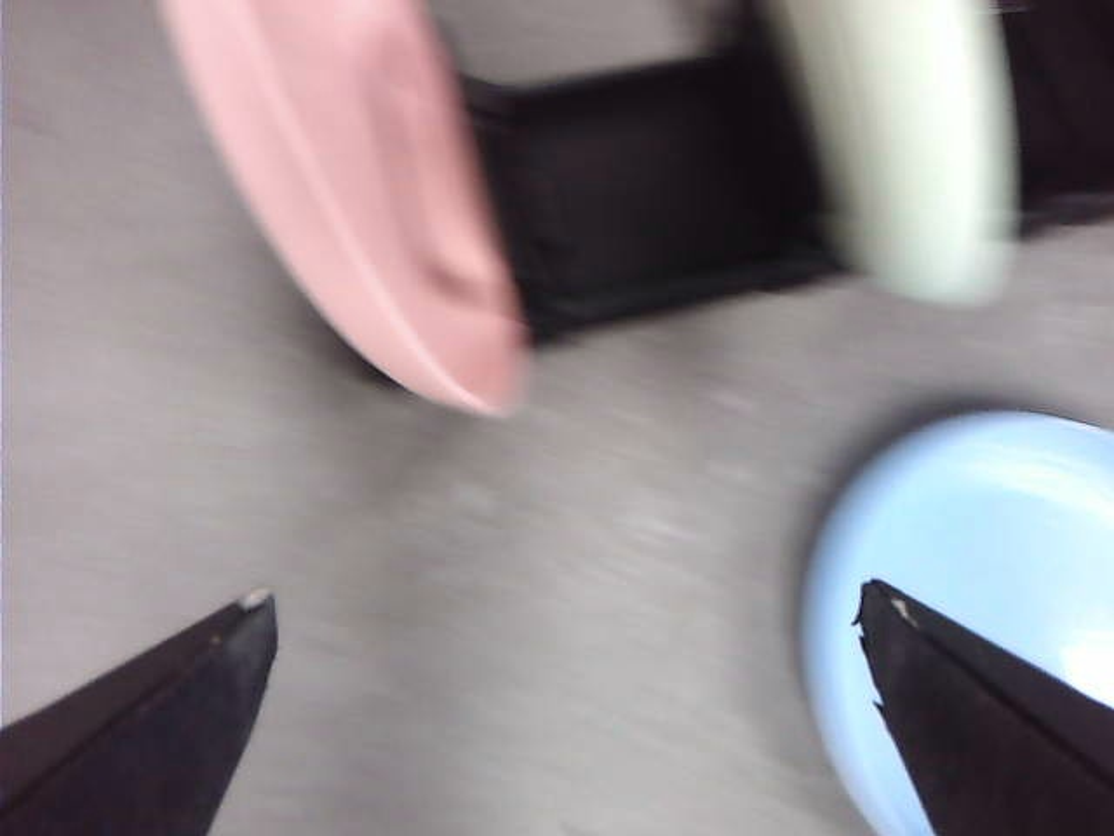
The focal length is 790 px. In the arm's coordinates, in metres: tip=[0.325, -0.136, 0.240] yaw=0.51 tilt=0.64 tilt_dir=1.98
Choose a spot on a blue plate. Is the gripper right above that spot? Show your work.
Blue plate: pixel (975, 577)
Spot straight below the gripper: (534, 634)
Gap right in the picture ≈ 0.187 m
Gap up in the picture ≈ 0.023 m
Picture right, in the arm's axes = (cos(yaw), sin(yaw)) = (cos(0.51), sin(0.51)) = (0.873, 0.488)
Picture up, in the arm's axes = (-sin(yaw), cos(yaw)) = (-0.488, 0.873)
Move = gap right × picture right + gap up × picture up = 0.187 × (0.873, 0.488) + 0.023 × (-0.488, 0.873) = (0.152, 0.111) m
Target = tip + move = (0.325, -0.136) + (0.152, 0.111) = (0.477, -0.025) m
Distance to move = √(0.152² + 0.111²) = 0.188 m
Lined up (within 0.02 m)? 0.188 ≥ 0.02, so no
